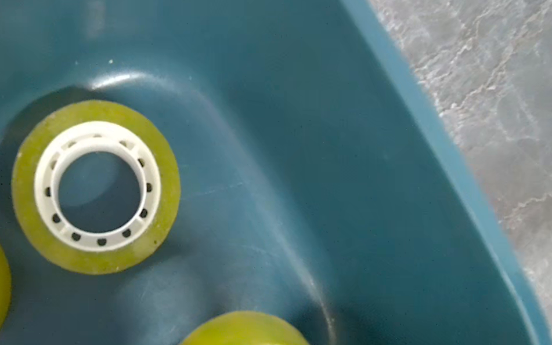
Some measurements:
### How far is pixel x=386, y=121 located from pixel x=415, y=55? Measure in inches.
They're about 3.9 in apart.

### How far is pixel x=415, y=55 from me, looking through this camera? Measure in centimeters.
19.0 cm or so.

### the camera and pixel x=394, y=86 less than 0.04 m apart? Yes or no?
No.

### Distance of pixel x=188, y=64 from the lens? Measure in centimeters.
12.9 cm from the camera.

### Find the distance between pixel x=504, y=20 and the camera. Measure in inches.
Roughly 8.4 in from the viewpoint.

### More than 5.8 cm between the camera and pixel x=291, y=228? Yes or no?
Yes.

